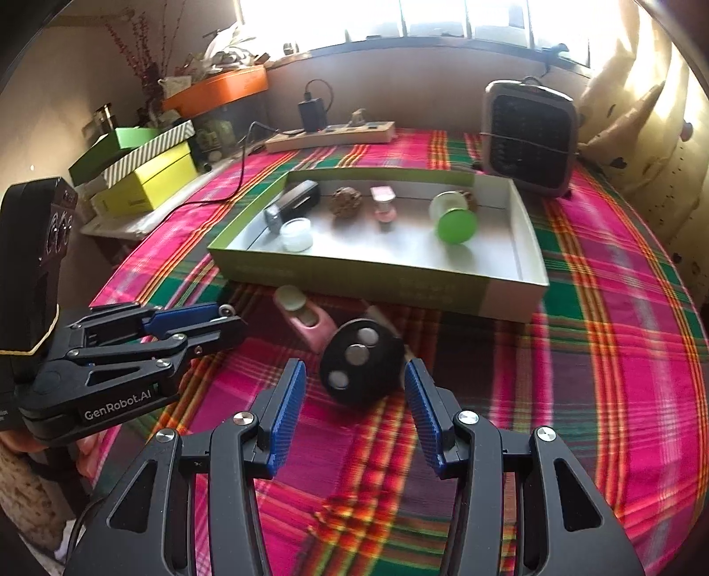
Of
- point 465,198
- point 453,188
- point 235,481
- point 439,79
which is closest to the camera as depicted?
point 235,481

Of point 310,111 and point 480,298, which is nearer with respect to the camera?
point 480,298

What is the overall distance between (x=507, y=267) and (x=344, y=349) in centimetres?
14.0

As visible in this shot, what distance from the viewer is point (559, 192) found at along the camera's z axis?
0.23 meters

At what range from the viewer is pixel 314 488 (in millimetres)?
108

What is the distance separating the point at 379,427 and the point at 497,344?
0.09 metres

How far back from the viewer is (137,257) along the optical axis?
0.30 metres

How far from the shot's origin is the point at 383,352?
0.14 m

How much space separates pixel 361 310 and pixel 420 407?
0.09 m

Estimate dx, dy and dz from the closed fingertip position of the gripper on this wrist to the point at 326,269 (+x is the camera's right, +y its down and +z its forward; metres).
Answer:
(-0.017, -0.054, 0.039)

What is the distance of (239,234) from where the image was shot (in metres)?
0.23

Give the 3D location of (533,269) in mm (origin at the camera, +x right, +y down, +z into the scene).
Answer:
(117, -18, 148)

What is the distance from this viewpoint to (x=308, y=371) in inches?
6.10

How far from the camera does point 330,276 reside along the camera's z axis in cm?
17.3

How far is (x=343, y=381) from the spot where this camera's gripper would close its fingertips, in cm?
0.8

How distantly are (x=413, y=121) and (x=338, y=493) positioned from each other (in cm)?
65.0

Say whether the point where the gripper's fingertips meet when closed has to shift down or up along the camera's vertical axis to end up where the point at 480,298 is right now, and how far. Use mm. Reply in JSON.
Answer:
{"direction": "up", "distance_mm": 36}

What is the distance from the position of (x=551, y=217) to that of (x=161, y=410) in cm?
39.1

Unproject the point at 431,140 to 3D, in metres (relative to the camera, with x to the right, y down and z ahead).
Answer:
(0.142, -0.281, 0.417)

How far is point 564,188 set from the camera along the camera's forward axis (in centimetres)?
22.4

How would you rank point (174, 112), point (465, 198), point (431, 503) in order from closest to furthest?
point (431, 503) < point (465, 198) < point (174, 112)

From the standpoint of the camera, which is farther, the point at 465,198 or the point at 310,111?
the point at 310,111

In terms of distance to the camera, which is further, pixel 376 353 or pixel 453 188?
pixel 453 188

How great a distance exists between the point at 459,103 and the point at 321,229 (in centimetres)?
47.2

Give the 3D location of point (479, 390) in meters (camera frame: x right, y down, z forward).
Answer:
(0.069, 0.050, 0.131)

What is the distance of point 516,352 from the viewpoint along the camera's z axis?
0.14m

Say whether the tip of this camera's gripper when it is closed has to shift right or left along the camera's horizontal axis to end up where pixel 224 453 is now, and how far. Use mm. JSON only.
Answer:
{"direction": "left", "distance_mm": 35}
